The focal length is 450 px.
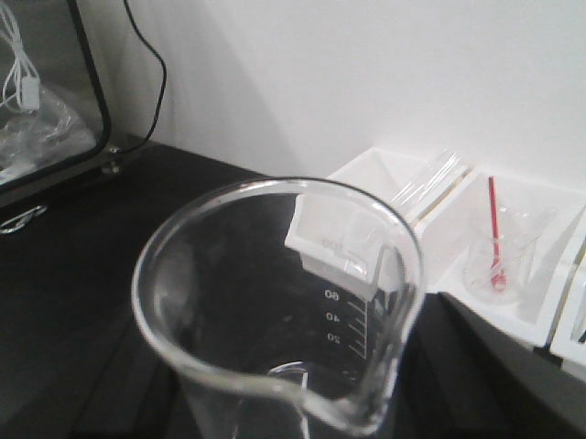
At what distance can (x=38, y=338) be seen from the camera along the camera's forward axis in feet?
1.962

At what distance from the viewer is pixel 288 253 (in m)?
0.137

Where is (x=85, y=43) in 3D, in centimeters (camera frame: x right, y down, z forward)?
(-38.3, -30.0, 84.5)

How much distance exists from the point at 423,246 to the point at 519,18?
11.50 inches

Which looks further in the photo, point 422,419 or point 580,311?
point 580,311

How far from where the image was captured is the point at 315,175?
838mm

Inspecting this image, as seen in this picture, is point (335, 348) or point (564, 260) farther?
point (564, 260)

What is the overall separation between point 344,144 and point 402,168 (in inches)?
4.46

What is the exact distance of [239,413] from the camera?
0.275ft

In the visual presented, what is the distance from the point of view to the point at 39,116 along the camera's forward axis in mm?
864

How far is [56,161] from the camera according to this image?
2.916 ft

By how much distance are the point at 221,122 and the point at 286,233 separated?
869 mm

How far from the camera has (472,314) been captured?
97 millimetres

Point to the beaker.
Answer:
(275,302)

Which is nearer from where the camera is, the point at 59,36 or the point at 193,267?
the point at 193,267

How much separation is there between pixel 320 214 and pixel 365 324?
3.3 cm

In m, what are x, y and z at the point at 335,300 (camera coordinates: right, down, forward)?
(0.012, 0.028, 0.131)

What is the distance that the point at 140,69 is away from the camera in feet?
3.425
